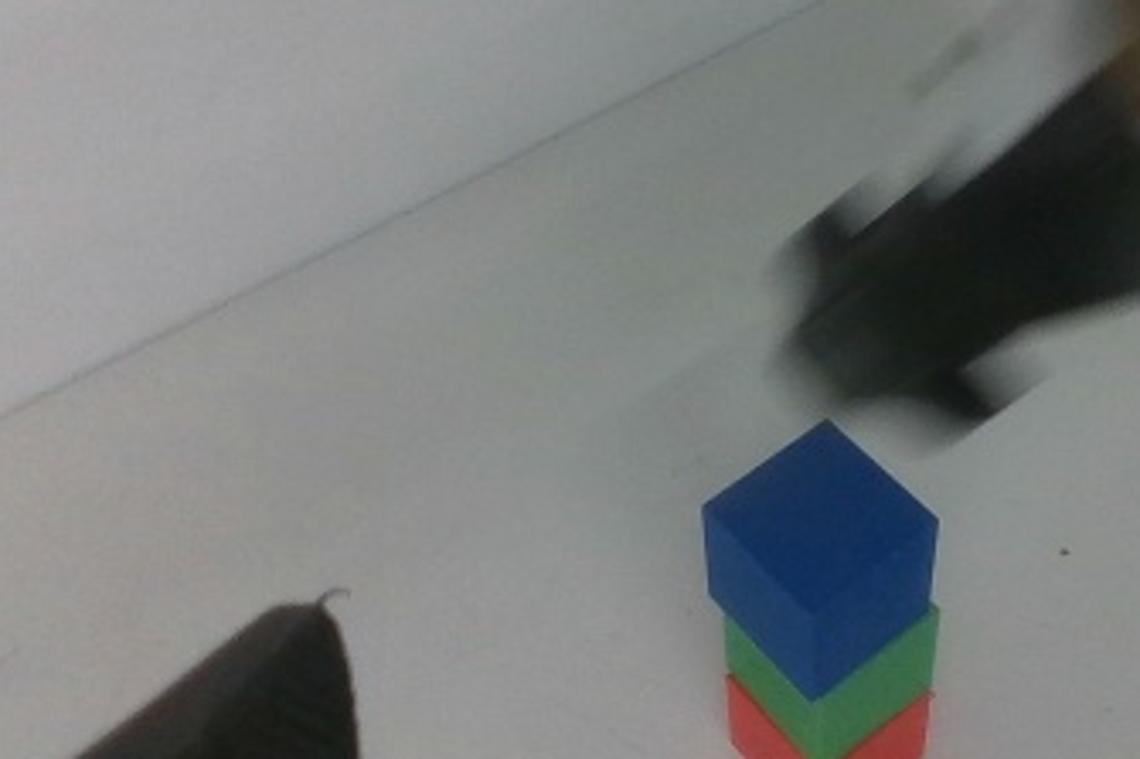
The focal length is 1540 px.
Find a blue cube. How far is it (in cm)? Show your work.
Location: (818, 525)
Endpoints: (750, 478), (895, 636)
Span in the image = √((895 − 750)² + (636 − 478)²) = 214 px
Physical span ≈ 6.6 cm
Depth = focal length × physical span ÷ span in the image = 1540 × 6.6 ÷ 214 = 47.5 cm
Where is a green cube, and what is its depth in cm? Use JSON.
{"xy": [825, 726], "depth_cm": 47.9}
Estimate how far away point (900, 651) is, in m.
0.48
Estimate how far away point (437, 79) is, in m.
0.75
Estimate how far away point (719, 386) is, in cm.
69.4
